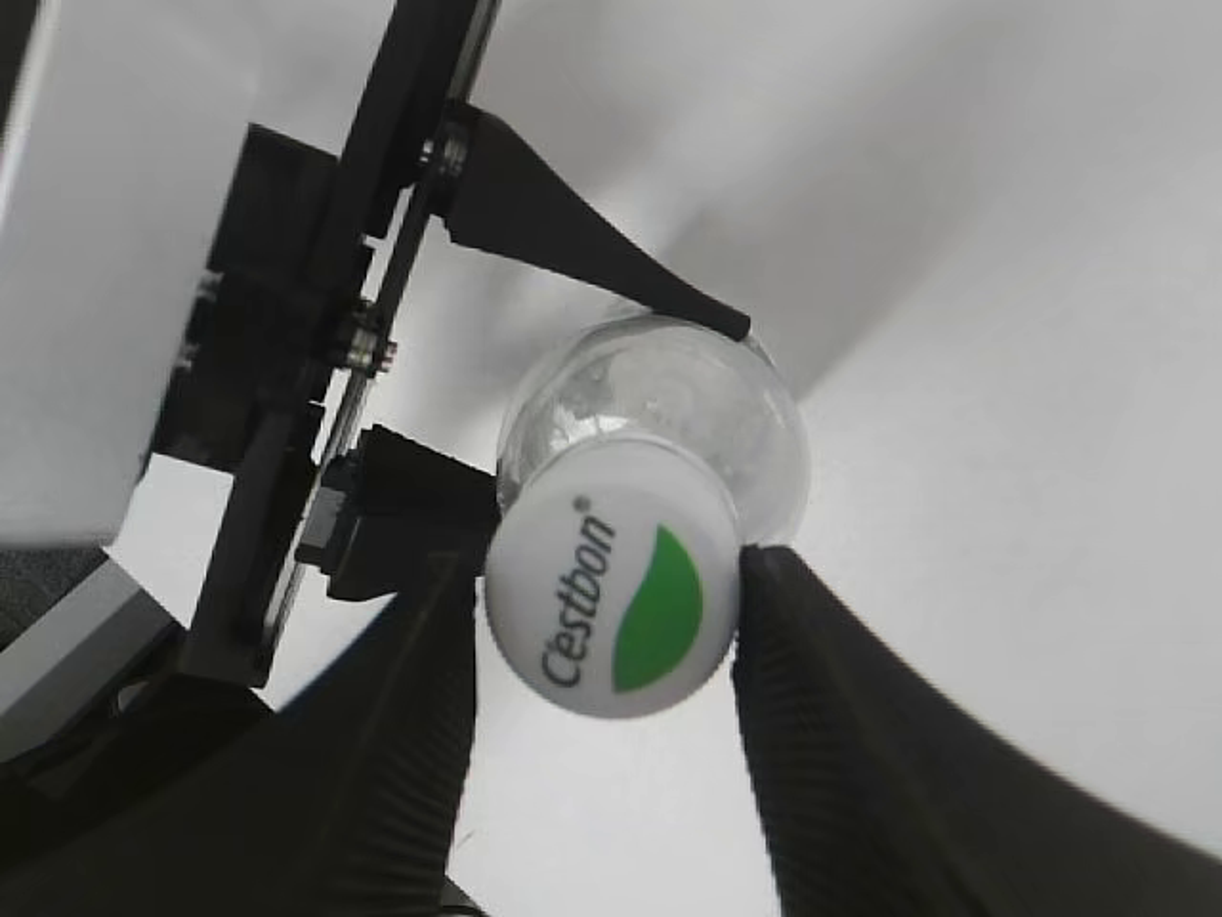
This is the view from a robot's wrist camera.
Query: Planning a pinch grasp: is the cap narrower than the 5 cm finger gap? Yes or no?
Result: yes
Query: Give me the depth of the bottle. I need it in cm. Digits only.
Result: 11.7
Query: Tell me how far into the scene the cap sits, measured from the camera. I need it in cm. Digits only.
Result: 11.1
